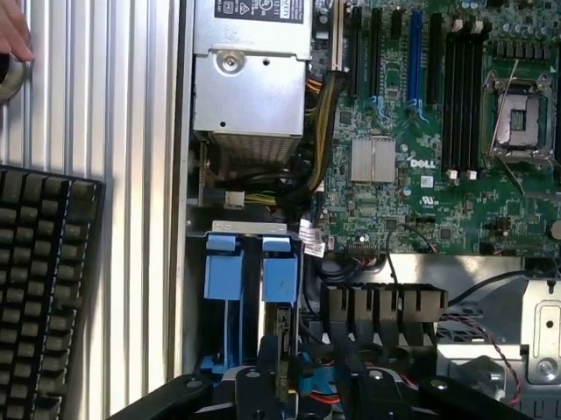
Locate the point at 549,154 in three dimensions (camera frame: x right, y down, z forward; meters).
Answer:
(0.279, -0.062, 0.353)

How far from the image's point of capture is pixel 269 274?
20.5 centimetres

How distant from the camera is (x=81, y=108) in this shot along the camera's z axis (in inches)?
13.69

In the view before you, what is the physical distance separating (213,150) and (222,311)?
4.37 inches

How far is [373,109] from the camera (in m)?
0.344

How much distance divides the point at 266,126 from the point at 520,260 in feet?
1.098

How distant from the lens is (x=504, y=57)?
349mm

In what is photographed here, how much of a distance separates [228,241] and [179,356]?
2.69 inches

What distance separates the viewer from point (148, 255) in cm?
35.9

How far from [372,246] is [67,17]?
38.5cm

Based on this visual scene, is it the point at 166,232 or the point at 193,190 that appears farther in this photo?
the point at 166,232

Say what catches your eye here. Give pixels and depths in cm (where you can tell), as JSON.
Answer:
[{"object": "black keyboard", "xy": [44, 290], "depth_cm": 31.4}, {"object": "disk", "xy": [283, 343]}]

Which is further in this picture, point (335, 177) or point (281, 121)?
point (335, 177)

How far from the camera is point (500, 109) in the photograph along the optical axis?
34.5 centimetres

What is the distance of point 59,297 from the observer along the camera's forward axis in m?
0.316

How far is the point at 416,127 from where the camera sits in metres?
0.347

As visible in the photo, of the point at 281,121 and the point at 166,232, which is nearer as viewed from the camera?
the point at 281,121

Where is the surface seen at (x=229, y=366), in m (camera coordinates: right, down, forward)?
(-0.034, 0.104, 0.233)
